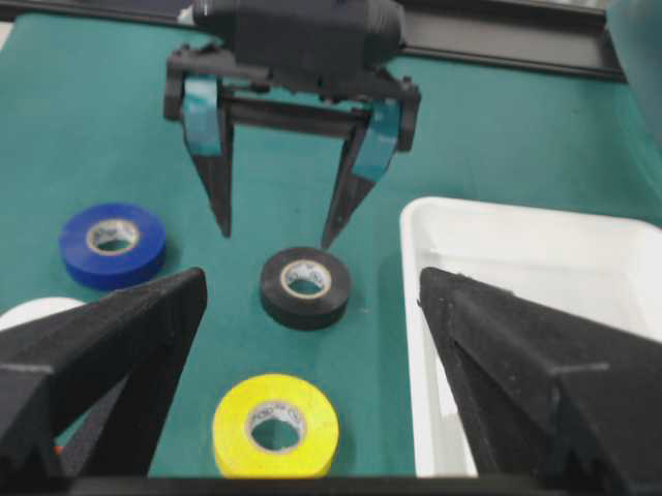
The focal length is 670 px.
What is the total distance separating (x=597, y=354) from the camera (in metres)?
0.092

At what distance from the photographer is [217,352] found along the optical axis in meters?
0.442

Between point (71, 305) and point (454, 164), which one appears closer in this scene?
point (71, 305)

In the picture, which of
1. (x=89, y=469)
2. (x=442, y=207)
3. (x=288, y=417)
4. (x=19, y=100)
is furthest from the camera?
(x=19, y=100)

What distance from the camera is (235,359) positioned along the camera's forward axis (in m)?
0.439

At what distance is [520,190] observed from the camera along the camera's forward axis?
2.004 feet

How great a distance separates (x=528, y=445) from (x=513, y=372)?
2.2 centimetres

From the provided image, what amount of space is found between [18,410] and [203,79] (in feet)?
0.927

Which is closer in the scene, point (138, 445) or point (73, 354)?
point (73, 354)

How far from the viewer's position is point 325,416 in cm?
39.8

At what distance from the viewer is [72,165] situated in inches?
21.77

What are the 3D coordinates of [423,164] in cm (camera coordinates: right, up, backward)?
(8.8, 8.6, -61.9)

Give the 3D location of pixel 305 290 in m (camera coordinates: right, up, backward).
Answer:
(-0.016, -0.024, -0.488)

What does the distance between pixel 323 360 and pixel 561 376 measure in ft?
1.207

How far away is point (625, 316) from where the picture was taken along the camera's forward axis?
1.683ft

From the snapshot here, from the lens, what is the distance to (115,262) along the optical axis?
0.463 metres

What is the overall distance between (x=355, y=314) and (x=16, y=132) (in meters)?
0.336

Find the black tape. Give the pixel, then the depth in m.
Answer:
(305, 287), 0.489 m
